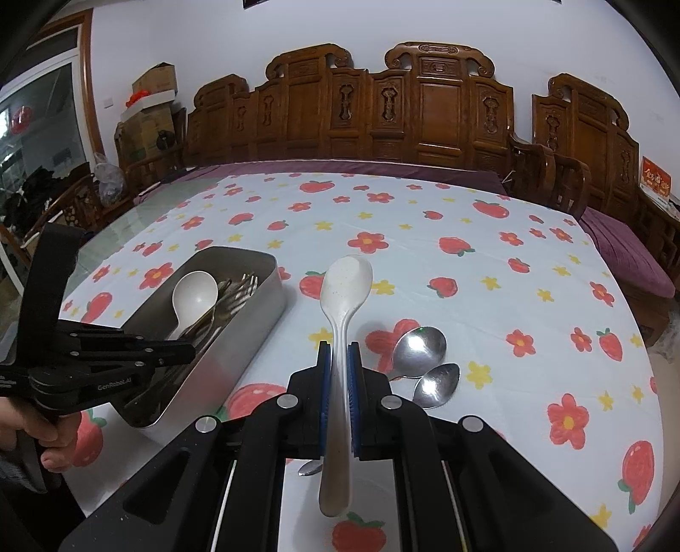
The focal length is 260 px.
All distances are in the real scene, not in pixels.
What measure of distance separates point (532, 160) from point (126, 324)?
0.99m

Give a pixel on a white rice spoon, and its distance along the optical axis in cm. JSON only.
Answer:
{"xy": [345, 289], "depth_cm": 15.0}

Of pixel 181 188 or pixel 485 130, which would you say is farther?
pixel 485 130

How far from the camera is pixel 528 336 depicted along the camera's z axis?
216 millimetres

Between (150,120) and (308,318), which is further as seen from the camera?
(150,120)

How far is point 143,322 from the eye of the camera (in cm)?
21.9

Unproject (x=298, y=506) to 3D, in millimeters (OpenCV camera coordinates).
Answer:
(-27, 150, 129)

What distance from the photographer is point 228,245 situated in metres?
0.40

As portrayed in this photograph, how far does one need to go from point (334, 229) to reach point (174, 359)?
301 mm

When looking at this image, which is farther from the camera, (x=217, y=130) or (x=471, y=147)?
(x=217, y=130)

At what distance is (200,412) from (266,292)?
0.395 feet

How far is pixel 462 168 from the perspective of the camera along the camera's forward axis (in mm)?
1008

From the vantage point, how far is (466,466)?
5.2 centimetres

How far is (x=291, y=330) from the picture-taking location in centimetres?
25.5

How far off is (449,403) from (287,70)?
162.9cm

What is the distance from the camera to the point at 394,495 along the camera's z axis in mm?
132

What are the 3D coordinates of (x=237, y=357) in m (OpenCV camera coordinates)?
(-0.086, 0.060, 0.205)

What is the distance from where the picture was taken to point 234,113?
1321mm
